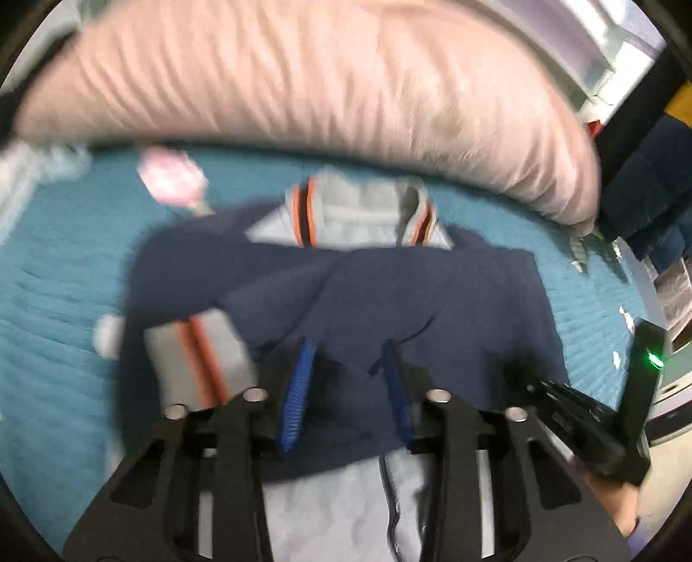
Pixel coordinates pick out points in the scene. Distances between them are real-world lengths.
> how far pixel column 531, row 304 from pixel column 510, row 174
It comes to 17.1 centimetres.
> How big is the depth gap between pixel column 531, row 304 and pixel column 325, row 491?
By about 13.8 centimetres.
> I need to know: is pixel column 210, row 433 over 3 centimetres from the camera? True or false?
True.
> Could you estimate how far pixel column 263, row 69 is from the camera?
I'd say 17.5 centimetres.
> Estimate the true distance between pixel column 325, row 491 and pixel column 210, row 433.
Roughly 11.9 centimetres in a straight line.
> I need the actual distance from pixel column 245, row 208 to pixel column 260, row 114, not the on-screen one.
roughly 9.2 centimetres
